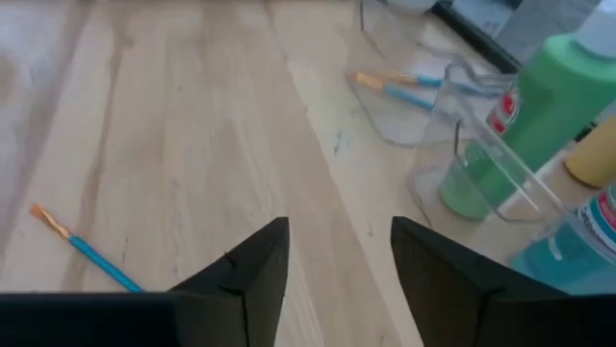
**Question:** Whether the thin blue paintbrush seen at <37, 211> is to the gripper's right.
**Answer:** No.

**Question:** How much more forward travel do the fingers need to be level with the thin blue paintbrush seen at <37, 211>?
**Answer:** Close to 10.2cm.

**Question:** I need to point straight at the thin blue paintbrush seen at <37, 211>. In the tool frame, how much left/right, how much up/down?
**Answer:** Go 20.8cm left and 4.6cm down.

